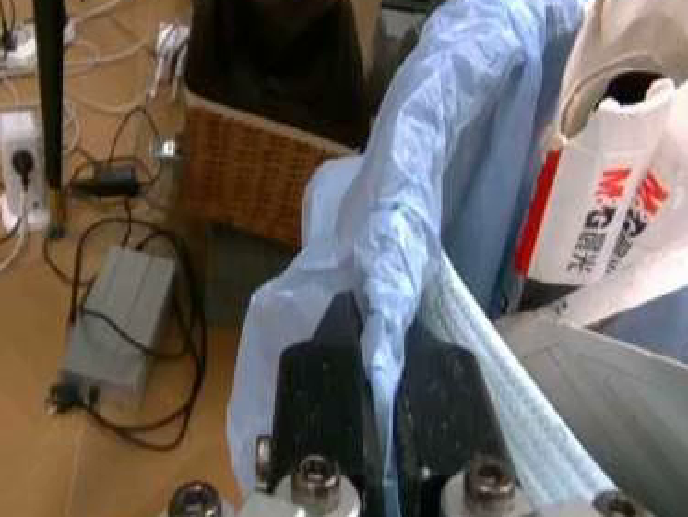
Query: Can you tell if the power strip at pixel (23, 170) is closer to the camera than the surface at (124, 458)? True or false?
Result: false
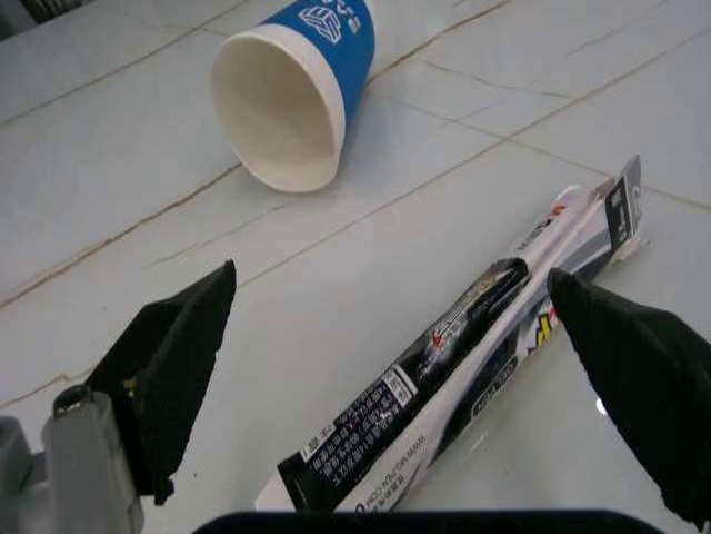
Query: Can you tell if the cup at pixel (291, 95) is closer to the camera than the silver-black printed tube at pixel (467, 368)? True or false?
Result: false
